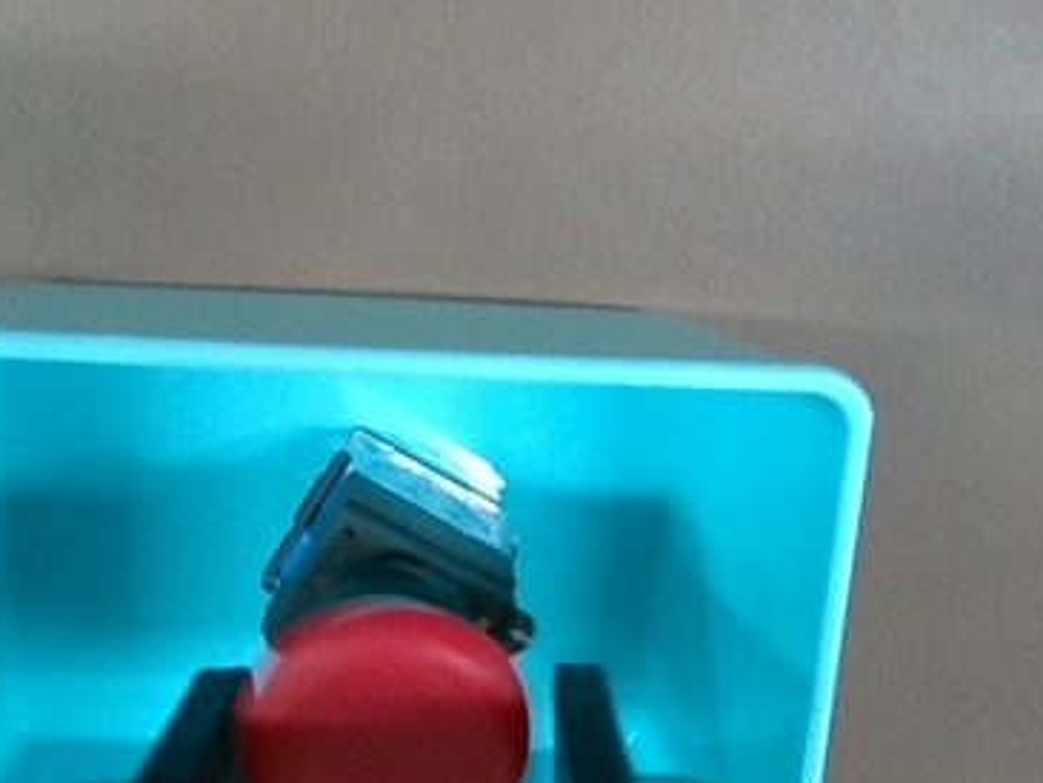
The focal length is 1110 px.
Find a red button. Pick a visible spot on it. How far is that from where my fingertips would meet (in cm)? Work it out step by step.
Where the fingertips would meet: pixel (402, 728), depth ≈ 16.4 cm
Red button: pixel (384, 718), depth ≈ 13.6 cm
Ahead = object depth − fingertip depth = 13.6 − 16.4 = -2.8 cm
Right of the fingertips ≈ 0.0 cm
Down from the fingertips ≈ -1.2 cm
Straight-line distance = √(ahead² + right² + down²) = √((-2.8)² + 0.0² + (-1.2)²) = 3.0 cm
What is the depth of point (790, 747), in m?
0.157
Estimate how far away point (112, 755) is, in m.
0.217
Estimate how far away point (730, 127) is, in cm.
20.6
